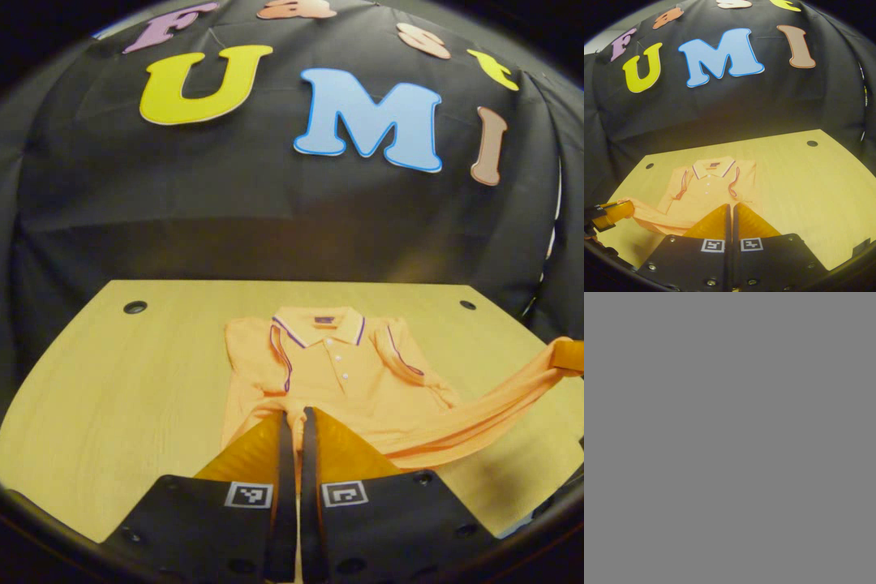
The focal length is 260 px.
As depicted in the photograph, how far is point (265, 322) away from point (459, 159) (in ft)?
2.272

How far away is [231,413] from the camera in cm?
28.3

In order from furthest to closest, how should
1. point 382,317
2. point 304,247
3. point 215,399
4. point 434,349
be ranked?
point 304,247 → point 382,317 → point 434,349 → point 215,399

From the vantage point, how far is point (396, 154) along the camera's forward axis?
0.518 metres

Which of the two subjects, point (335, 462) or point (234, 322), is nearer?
point (335, 462)

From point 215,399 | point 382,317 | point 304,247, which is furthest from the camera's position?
point 304,247

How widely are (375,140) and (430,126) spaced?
0.182 metres

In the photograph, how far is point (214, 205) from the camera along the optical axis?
55.2 centimetres

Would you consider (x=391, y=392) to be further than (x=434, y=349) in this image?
No

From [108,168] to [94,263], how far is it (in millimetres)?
302

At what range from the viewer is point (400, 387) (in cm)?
33.4

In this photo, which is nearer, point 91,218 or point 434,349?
point 434,349

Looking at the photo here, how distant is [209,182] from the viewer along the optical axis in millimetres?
526

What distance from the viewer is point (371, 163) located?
532mm

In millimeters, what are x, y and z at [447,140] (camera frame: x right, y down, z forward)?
(414, -471, 489)

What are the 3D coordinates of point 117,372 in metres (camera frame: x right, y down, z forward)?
(-0.271, 0.139, 0.317)

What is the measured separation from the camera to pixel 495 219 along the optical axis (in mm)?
547

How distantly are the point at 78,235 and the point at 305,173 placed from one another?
2.108ft

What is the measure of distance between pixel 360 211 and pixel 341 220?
0.054 m

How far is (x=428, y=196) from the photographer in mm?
581

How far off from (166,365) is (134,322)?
0.531 ft

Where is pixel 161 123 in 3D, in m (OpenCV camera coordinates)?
(-0.317, -0.466, 0.438)

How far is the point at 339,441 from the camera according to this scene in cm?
10.0
